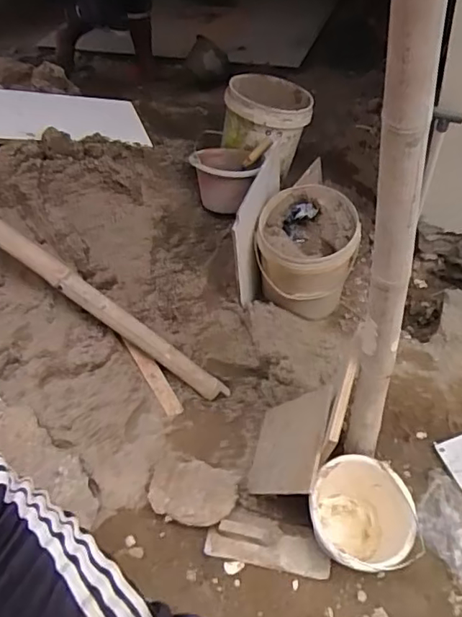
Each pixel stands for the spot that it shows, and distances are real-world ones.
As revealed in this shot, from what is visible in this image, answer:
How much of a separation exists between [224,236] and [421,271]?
3.073 ft

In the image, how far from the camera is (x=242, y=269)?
185.0cm

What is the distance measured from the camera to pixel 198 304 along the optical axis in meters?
1.819

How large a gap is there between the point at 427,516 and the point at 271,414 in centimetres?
48.0

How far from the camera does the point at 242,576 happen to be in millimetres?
1475

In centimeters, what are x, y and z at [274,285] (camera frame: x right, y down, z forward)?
(14.8, -8.1, 185.7)

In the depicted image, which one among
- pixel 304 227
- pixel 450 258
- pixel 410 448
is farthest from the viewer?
pixel 450 258

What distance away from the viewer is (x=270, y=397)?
171.6cm

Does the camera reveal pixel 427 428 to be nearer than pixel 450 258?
Yes

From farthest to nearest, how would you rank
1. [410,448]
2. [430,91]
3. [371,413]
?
[410,448] → [371,413] → [430,91]

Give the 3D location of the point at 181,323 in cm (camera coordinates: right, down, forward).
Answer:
(-16.2, 4.6, 181.5)

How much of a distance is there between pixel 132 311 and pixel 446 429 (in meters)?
1.024

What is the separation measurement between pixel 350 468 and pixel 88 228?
3.487 ft

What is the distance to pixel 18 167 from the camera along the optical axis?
1618 mm

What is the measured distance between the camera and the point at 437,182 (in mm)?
1985

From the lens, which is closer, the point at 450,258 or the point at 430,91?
the point at 430,91

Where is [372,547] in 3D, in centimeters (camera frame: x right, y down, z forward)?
(36.2, 60.2, 146.6)

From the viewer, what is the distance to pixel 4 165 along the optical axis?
162.2cm

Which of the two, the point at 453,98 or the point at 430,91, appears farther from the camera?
the point at 453,98

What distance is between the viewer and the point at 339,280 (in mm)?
1759

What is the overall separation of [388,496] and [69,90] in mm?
1800

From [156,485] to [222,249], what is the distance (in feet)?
2.563

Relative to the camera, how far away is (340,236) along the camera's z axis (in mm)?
1804
